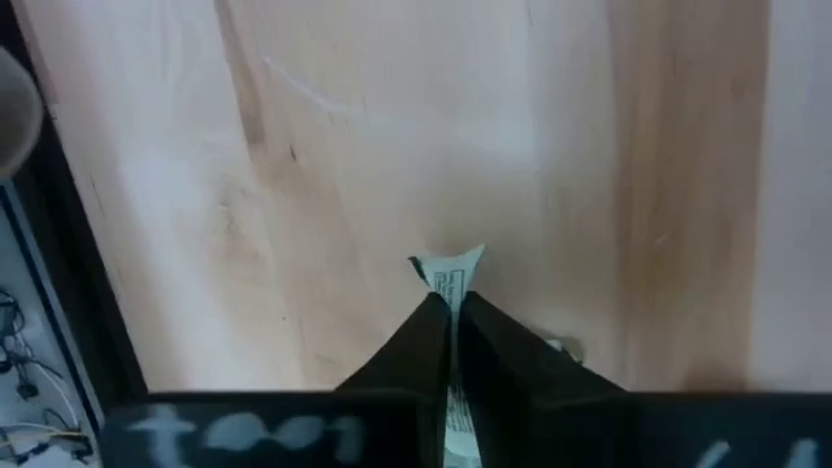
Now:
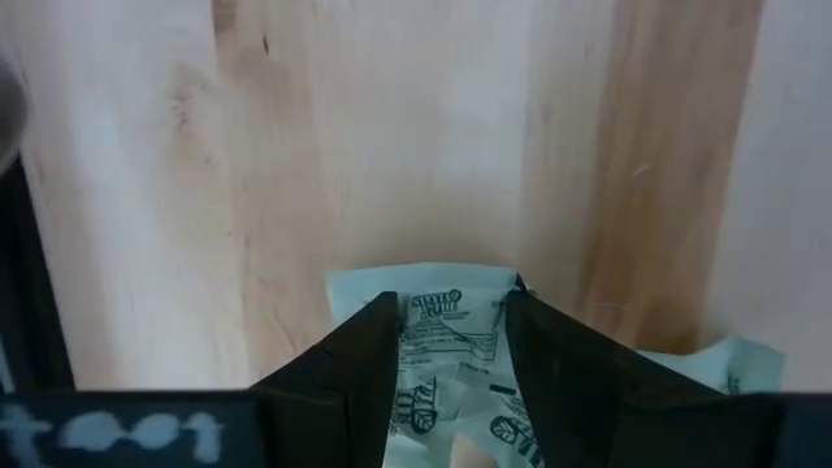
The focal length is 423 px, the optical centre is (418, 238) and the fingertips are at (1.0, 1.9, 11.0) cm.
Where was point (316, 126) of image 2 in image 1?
[347, 220]
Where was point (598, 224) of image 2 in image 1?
[628, 291]
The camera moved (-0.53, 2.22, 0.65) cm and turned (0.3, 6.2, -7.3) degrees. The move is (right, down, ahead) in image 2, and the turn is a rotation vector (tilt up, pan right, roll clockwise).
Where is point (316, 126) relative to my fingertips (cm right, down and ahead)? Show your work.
In image 1: (347, 220)
Lens distortion: small
Corrected for the turn = (347, 220) rotated by (-0.3, -6.2, 7.3) degrees = (302, 210)
Parallax in y = 210 - 126 = 84 px
Pixels from centre = 210 - 238 = -28 px
Depth = (focal length * move down - pixels from centre * move ahead) / parallax = (423 * 2.22 - (-28) * 0.65) / 84 = (939.06 - (-18.2)) / 84 = 957.26 / 84 = 11.4 cm
Right of the camera = (x - centre x) * depth / focal length = (316 - 418) * 11.4 / 423 = -2.7 cm
Down from the camera = (y - centre y) * depth / focal length = (126 - 238) * 11.4 / 423 = -3.0 cm
Offset = (right, down, depth) - fingertips = (-2.7, -3.0, 11.4) - (1.0, 1.9, 11.0) = (-3.7, -4.9, 0.4) cm
Would the fingertips close on that exact spot? no
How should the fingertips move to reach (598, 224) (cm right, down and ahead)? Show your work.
In image 1: (628, 291)
Lens distortion: small
Corrected for the turn = (628, 291) rotated by (-0.3, -6.2, 7.3) degrees = (566, 313)
Parallax in y = 313 - 224 = 89 px
Pixels from centre = 313 - 238 = 75 px
Depth = (focal length * move down - pixels from centre * move ahead) / parallax = (423 * 2.22 - 75 * 0.65) / 89 = (939.06 - 48.75) / 89 = 890.31 / 89 = 10.0 cm
Right of the camera = (x - centre x) * depth / focal length = (598 - 418) * 10.0 / 423 = 4.3 cm
Down from the camera = (y - centre y) * depth / focal length = (224 - 238) * 10.0 / 423 = -0.3 cm
Offset = (right, down, depth) - fingertips = (4.3, -0.3, 10.0) - (1.0, 1.9, 11.0) = (3.3, -2.2, -1.0) cm
Would the fingertips close on that exact spot? no
